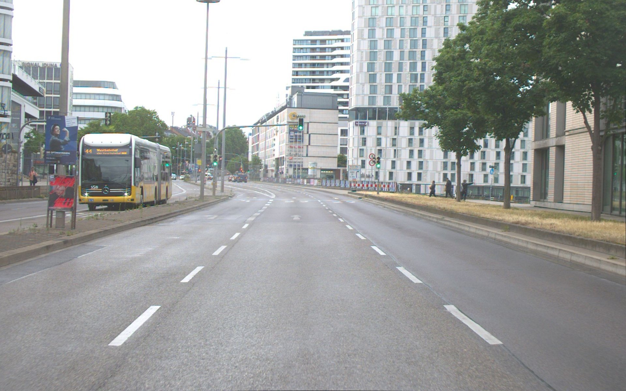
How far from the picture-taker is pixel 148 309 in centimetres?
1313

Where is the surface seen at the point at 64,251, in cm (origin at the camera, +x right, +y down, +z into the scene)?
(-490, 119, 2221)

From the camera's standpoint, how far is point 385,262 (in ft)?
69.5

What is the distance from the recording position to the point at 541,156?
6931cm

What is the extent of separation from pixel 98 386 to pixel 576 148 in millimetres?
54753

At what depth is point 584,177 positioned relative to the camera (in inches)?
2313

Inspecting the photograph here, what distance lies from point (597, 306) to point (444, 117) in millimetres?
54557

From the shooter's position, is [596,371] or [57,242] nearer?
[596,371]

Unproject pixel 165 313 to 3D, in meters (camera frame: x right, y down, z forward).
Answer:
(-1.66, 1.38, 12.72)

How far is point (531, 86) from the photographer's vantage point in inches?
1996

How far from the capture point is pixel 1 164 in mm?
75657

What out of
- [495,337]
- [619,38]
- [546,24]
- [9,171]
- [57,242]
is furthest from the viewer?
[9,171]

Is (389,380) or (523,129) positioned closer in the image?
(389,380)

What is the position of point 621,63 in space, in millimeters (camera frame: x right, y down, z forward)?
(9652, -3957, 34724)

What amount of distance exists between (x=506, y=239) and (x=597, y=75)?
8863mm

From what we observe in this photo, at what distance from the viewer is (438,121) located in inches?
2636

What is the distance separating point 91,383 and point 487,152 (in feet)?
193

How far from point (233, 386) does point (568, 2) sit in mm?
29865

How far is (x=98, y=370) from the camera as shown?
8.96 metres

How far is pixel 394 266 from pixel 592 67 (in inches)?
620

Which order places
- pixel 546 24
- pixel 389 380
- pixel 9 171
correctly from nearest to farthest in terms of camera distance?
pixel 389 380, pixel 546 24, pixel 9 171

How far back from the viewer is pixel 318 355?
9.81 m
